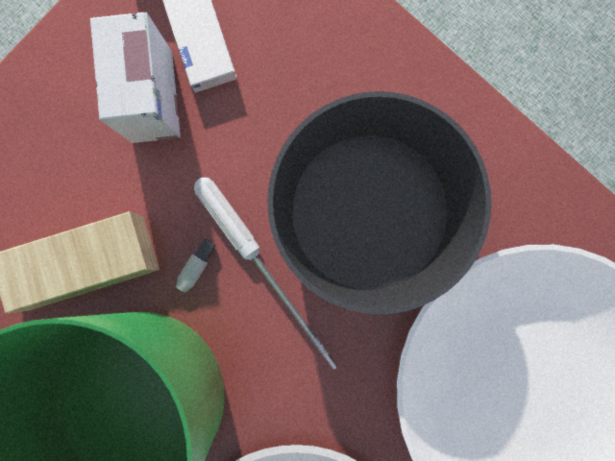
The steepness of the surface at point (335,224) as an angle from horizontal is 0 degrees.
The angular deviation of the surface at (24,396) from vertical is 2 degrees.
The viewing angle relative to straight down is 3 degrees.
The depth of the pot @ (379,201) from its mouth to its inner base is 0.06 m.
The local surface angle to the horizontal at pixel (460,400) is 2 degrees.
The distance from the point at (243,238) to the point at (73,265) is 0.10 m.
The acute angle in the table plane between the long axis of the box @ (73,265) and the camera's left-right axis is 17 degrees.
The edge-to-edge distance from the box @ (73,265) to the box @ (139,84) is 0.05 m.
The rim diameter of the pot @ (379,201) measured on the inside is 0.11 m.
